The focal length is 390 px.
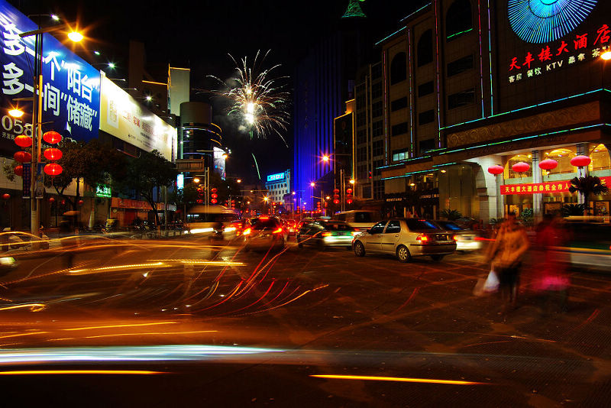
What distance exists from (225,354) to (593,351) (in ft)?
14.9

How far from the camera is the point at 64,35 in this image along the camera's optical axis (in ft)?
149

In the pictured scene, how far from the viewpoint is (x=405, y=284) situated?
9797mm

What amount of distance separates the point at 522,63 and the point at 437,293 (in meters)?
31.3

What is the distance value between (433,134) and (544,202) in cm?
1443

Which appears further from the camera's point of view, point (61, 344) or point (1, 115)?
point (1, 115)

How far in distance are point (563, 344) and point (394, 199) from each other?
139ft

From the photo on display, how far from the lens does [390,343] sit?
17.3 feet

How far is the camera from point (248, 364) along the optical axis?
4.48 metres

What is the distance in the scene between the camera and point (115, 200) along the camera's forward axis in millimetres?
52156

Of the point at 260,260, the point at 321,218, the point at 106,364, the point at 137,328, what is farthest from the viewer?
the point at 321,218

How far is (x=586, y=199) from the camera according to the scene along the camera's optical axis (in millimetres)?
25156

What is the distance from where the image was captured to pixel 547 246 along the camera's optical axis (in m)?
7.30

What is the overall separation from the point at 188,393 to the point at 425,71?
150 feet

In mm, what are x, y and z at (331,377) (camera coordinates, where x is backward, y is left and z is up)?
(-4059, -265, -1800)

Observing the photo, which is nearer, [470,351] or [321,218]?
[470,351]

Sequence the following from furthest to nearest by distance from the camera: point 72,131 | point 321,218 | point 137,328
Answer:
point 72,131 → point 321,218 → point 137,328

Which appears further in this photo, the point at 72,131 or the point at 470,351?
the point at 72,131

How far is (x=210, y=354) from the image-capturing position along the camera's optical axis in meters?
4.84

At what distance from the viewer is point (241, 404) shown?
3.46 m

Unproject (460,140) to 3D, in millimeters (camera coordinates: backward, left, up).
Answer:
(-34562, -13641, 5625)

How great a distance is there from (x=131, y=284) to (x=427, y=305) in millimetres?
7795

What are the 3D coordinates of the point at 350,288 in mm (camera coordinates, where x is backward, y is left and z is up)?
(-9430, -1075, -2031)
